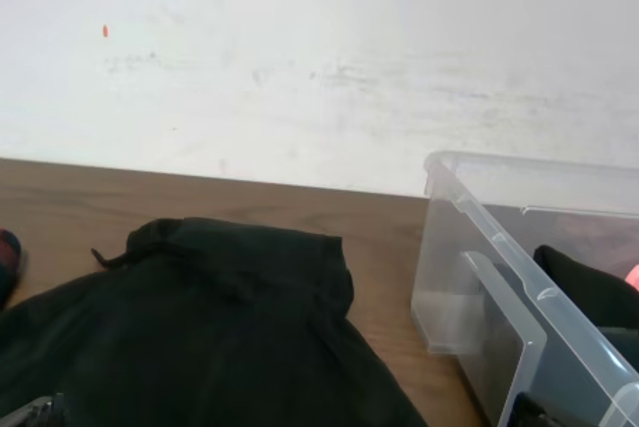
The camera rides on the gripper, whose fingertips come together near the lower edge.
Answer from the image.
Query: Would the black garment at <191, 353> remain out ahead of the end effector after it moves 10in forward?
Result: no
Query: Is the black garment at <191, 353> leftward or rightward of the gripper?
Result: From what I can see, left.
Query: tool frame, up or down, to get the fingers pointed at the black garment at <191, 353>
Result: Shift down.
